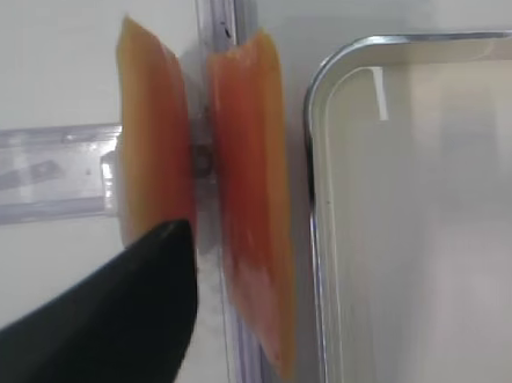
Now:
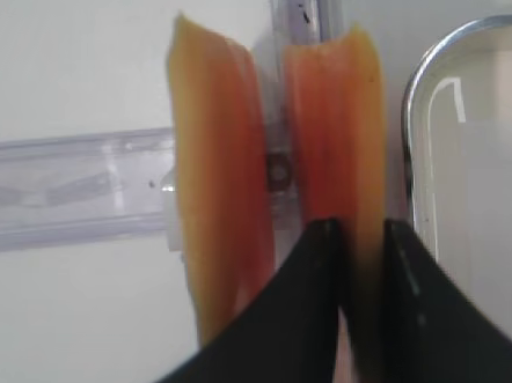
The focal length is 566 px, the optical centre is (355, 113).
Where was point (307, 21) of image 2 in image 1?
[228, 36]
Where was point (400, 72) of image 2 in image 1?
[305, 80]
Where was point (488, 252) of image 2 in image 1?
[377, 231]
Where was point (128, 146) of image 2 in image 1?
[68, 137]
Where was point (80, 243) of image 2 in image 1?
[20, 224]
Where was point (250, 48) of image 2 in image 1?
[179, 55]
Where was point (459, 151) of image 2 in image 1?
[353, 146]
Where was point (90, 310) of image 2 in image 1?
[27, 285]
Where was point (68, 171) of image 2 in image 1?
[12, 160]
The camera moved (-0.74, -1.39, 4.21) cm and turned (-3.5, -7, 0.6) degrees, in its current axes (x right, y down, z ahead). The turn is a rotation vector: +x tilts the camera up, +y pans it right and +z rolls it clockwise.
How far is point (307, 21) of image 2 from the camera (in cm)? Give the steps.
In image 1: (228, 36)
Lens distortion: small
With the camera's turn undone = (228, 36) rotated by (3.5, 7, -0.6) degrees = (297, 3)
Disparity in y = 3 - 21 = -18 px
Pixels from centre = 3 - 113 = -110 px
Depth = (focal length * move down - pixels from centre * move ahead) / disparity = (566 * (-1.39) - (-110) * 4.21) / (-18) = (-786.74 - (-463.1)) / (-18) = -323.64 / (-18) = 18.0 cm
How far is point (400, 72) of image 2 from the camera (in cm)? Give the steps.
In image 1: (305, 80)
Lens distortion: small
With the camera's turn undone = (305, 80) rotated by (3.5, 7, -0.6) degrees = (374, 45)
Disparity in y = 45 - 72 = -27 px
Pixels from centre = 45 - 113 = -68 px
Depth = (focal length * move down - pixels from centre * move ahead) / disparity = (566 * (-1.39) - (-68) * 4.21) / (-27) = (-786.74 - (-286.28)) / (-27) = -500.46 / (-27) = 18.5 cm
